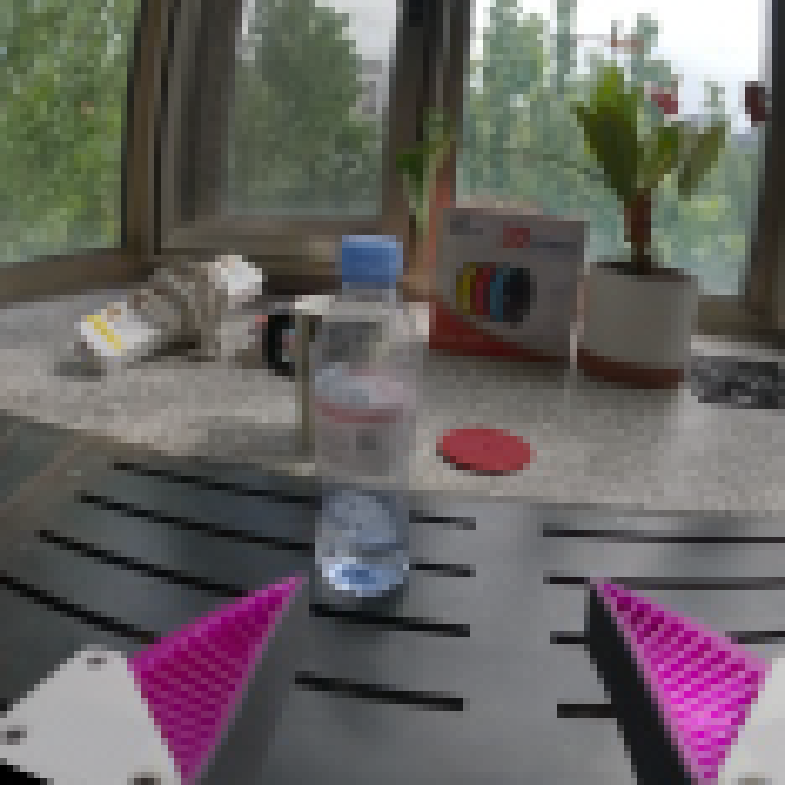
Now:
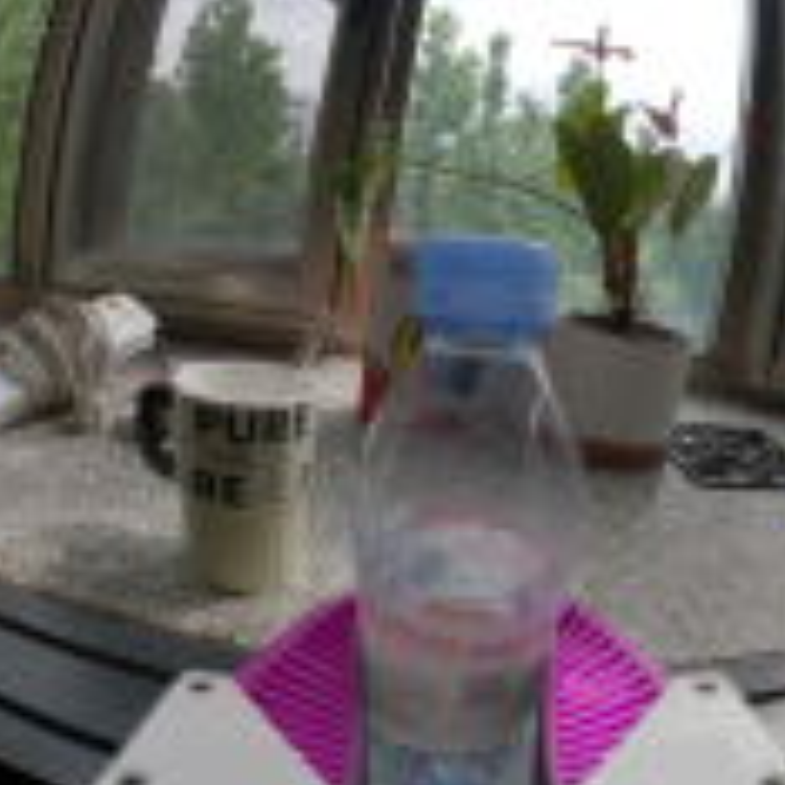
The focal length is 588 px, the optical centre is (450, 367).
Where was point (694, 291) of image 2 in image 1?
[720, 242]
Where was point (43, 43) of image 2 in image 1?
[133, 45]
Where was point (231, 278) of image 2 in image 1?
[320, 240]
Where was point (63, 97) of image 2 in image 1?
[161, 92]
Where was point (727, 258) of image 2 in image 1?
[755, 212]
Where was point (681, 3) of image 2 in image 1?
out of view
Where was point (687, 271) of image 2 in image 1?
[718, 224]
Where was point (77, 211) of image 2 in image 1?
[181, 188]
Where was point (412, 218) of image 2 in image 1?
[474, 184]
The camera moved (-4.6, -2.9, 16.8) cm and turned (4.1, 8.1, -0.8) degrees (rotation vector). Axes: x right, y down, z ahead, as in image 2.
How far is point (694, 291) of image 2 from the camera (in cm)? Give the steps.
Same point in image 1: (720, 242)
Lens distortion: too large to triangulate
Depth ≈ 103.7 cm
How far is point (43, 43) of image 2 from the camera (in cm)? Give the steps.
Same point in image 1: (133, 45)
Lens distortion: too large to triangulate
Depth ≈ 75.8 cm
